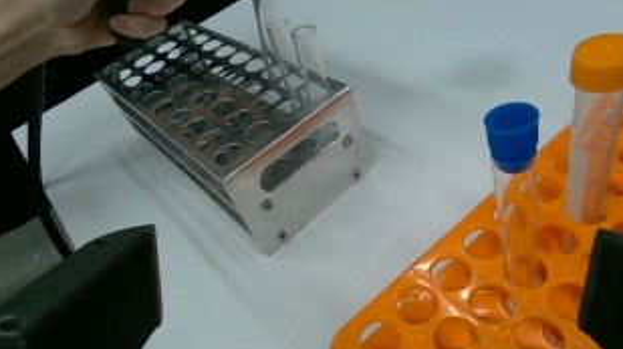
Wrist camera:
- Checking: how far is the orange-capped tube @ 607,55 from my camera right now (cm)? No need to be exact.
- 15 centimeters.
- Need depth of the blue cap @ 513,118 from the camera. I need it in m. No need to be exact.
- 0.14 meters.
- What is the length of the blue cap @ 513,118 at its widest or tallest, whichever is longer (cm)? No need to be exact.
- 2 centimeters.
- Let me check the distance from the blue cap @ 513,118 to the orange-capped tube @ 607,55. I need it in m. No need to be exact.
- 0.04 meters.
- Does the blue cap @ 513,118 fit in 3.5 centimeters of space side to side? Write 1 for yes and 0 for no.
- 1
